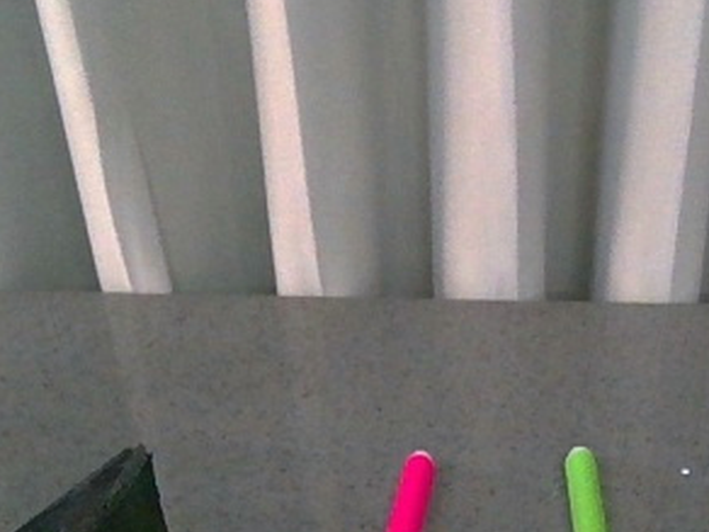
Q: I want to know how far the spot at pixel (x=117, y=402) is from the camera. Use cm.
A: 58.2 cm or so.
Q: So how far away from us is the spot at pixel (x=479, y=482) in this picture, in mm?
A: About 495 mm from the camera.
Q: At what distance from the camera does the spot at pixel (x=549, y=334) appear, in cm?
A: About 62.1 cm from the camera.
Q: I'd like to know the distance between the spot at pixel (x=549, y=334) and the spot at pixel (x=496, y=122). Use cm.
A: They're about 14.1 cm apart.
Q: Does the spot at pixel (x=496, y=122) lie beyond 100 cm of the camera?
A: no
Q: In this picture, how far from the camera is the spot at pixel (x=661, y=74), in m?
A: Approximately 0.559 m.
